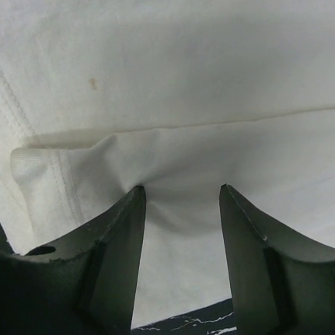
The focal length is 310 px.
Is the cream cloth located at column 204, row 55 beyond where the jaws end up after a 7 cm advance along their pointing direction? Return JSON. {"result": false}
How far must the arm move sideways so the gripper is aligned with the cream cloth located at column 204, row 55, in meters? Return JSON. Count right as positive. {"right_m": 0.010}
